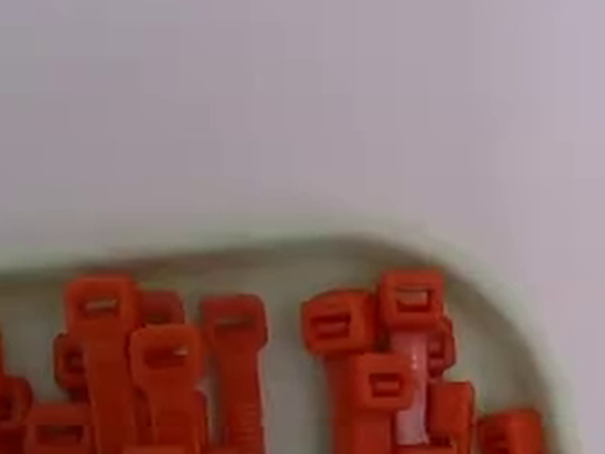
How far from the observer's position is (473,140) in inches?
5.89

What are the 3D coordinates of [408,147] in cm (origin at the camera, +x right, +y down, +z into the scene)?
(1.8, -1.3, 14.8)

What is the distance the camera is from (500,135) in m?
0.150

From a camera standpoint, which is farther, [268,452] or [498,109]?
[498,109]

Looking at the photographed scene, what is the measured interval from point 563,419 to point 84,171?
85 millimetres

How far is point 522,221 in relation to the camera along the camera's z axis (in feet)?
0.481

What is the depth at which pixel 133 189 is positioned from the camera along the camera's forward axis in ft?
0.463

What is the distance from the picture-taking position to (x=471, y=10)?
15.6 centimetres

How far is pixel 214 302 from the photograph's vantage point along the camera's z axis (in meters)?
0.127

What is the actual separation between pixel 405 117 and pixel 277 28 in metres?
0.026

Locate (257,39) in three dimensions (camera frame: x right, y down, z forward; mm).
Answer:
(-7, -30, 151)

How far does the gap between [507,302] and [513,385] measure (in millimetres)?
18

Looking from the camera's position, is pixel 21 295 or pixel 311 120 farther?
pixel 311 120

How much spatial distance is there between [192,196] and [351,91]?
32 mm

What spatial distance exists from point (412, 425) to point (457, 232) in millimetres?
37

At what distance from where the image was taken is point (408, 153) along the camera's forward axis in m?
0.148

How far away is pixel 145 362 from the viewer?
4.63 inches

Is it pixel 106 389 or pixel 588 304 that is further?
pixel 588 304

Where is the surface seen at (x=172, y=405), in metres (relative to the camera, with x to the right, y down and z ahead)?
(-0.017, 0.024, 0.116)

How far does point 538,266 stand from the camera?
145mm

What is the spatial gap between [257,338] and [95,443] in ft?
0.089
